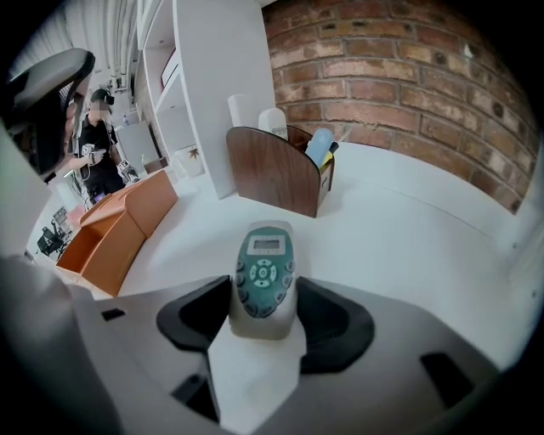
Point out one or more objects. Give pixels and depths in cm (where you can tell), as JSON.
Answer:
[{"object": "orange box", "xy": [120, 225]}, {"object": "grey remote control", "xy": [264, 276], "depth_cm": 8.7}, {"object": "brown wooden organizer", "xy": [276, 171], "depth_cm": 16.8}]

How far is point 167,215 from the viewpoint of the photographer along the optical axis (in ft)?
0.776

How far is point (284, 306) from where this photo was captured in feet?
0.249

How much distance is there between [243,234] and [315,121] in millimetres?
366

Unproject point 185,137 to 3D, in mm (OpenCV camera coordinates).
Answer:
(-264, -268, 356)

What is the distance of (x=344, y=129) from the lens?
26.6cm

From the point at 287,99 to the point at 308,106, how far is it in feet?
0.242

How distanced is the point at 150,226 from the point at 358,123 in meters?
0.512

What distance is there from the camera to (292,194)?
0.572ft

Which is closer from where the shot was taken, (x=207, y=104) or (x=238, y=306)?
(x=238, y=306)

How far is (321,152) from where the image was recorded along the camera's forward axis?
0.529 feet

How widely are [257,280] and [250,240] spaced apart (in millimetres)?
34

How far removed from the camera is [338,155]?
256mm

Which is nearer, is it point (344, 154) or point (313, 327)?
point (313, 327)

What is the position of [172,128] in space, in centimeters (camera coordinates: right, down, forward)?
(-29.2, -28.0, 31.1)

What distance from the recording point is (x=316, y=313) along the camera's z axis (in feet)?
0.205

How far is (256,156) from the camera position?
173 millimetres

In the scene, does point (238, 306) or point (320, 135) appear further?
point (320, 135)
